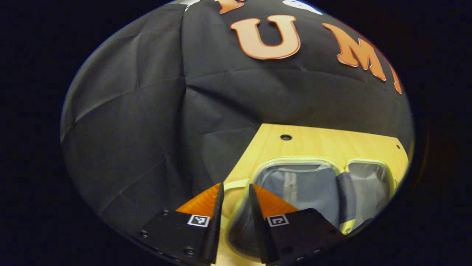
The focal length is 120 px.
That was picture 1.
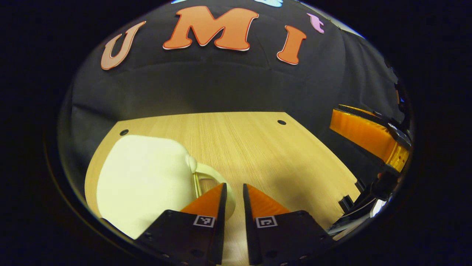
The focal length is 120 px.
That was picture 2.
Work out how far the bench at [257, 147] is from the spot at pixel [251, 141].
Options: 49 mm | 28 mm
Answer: 49 mm
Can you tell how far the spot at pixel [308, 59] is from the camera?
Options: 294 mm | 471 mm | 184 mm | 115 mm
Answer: 471 mm
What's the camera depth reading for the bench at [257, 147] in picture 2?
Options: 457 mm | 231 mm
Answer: 457 mm
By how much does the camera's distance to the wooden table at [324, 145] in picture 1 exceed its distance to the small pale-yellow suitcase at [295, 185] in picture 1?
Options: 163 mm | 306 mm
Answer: 163 mm
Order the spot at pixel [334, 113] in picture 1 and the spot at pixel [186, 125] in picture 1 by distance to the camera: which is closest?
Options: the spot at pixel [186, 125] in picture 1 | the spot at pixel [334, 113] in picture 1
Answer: the spot at pixel [334, 113] in picture 1
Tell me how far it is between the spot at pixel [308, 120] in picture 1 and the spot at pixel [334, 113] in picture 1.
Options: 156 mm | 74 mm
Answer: 156 mm
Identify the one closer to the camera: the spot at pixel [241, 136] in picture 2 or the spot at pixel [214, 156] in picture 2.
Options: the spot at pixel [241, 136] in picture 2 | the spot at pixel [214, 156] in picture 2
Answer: the spot at pixel [214, 156] in picture 2
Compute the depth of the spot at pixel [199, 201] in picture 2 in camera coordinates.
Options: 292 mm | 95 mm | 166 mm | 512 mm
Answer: 95 mm
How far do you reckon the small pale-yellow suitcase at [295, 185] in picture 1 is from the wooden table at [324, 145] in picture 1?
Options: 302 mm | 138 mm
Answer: 302 mm
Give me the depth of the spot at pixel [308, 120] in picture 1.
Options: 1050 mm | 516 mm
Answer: 516 mm
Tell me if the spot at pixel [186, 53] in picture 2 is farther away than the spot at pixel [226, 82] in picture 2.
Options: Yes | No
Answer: No
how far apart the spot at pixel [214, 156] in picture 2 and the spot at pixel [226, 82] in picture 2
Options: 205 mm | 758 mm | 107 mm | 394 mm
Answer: 394 mm
